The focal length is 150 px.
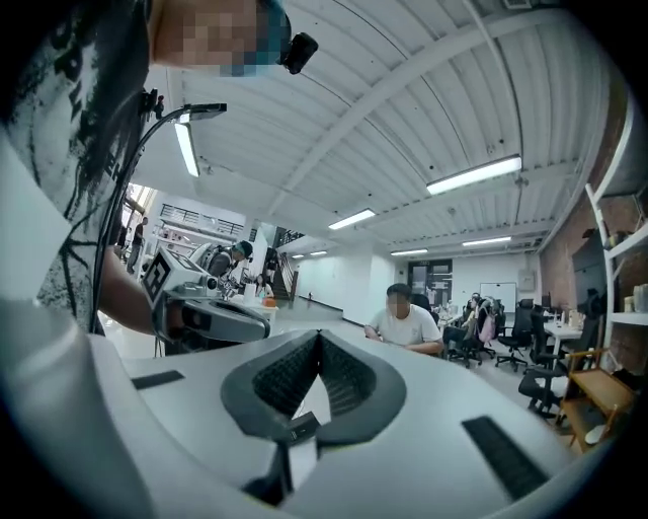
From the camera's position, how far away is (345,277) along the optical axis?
5378 mm

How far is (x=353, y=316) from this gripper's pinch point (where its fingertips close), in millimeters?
5219

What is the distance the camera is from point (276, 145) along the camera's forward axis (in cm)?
183.4

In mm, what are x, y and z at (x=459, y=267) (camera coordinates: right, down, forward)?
(4644, 375, 4158)

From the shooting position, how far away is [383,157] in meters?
1.795

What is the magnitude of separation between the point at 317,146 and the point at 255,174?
1.405 m

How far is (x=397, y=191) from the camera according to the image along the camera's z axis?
2.408 m

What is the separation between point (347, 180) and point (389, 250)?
3418 mm

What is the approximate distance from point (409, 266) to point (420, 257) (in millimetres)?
575

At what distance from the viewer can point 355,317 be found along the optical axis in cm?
476.3

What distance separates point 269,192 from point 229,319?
11.223ft

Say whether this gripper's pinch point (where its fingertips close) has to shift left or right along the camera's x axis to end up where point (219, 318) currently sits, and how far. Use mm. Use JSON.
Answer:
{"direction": "left", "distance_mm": 105}

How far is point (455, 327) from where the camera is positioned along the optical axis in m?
2.158

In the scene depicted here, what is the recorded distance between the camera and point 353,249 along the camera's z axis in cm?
526.9

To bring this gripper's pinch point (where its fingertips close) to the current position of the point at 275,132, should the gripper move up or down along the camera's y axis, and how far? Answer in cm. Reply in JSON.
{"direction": "up", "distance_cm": 166.0}

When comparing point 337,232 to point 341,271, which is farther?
point 341,271

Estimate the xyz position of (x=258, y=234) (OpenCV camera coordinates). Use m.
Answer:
(-2.182, -0.730, 4.932)

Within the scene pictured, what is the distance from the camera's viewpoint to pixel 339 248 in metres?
5.746

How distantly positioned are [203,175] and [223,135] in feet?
4.701

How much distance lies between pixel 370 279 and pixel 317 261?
2388 mm

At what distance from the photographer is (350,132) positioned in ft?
4.976

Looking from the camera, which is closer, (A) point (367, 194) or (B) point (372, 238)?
(A) point (367, 194)

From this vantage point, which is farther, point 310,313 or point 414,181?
point 310,313

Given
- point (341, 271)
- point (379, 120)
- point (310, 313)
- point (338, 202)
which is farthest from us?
point (341, 271)

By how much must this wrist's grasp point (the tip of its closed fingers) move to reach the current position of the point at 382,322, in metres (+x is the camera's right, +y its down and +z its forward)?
(0.555, 0.563, 1.182)

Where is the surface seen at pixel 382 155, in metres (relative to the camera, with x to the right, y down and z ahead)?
(0.805, -1.362, 1.768)

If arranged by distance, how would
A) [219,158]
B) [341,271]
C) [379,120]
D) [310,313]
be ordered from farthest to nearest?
[341,271] > [310,313] > [219,158] > [379,120]
